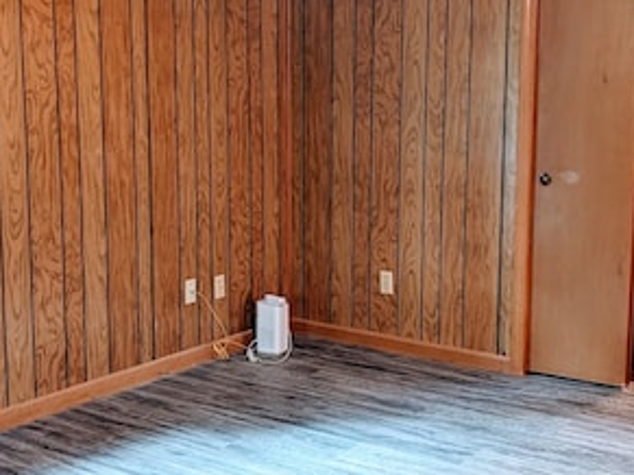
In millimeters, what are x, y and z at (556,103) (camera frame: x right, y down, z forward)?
(1031, -576, 4400)

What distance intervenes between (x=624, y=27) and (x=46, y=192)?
7.92ft

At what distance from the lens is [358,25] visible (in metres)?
4.90

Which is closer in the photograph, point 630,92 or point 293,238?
point 630,92

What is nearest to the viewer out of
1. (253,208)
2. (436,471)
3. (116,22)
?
(436,471)

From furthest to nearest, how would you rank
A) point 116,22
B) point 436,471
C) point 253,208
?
1. point 253,208
2. point 116,22
3. point 436,471

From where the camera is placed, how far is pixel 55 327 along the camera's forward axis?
4.06 meters

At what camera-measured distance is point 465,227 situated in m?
4.71

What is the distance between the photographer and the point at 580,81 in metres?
4.32

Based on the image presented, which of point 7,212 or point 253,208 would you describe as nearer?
point 7,212

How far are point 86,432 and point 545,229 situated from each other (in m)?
2.14

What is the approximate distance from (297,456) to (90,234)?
1.29 metres

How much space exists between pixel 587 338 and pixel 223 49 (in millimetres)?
2101

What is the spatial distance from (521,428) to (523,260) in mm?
925

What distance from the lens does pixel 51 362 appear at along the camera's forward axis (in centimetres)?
405

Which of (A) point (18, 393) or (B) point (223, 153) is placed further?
(B) point (223, 153)

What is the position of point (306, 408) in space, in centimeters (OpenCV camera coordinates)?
(-4, 69, 413)

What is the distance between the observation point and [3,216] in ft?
12.4

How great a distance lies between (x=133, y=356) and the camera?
4426 mm

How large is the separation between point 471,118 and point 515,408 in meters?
1.33

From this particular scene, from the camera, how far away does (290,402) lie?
421 centimetres

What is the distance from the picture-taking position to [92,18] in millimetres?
4061

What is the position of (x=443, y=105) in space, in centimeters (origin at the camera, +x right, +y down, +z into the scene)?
(58, -61, 470)
